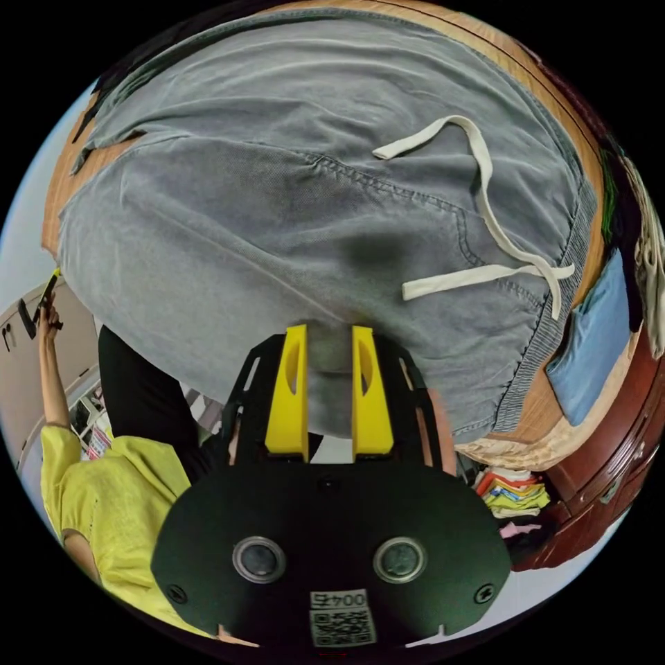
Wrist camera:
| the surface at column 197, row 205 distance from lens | 11 cm |
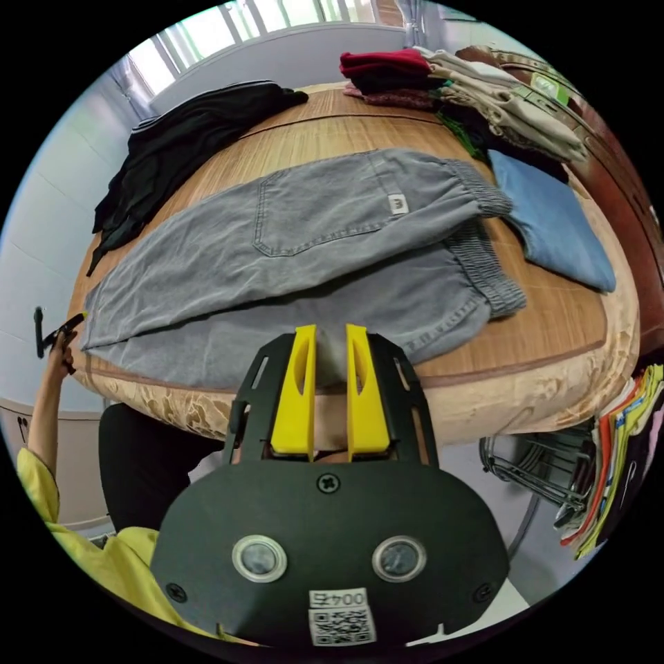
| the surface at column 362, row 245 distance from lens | 16 cm |
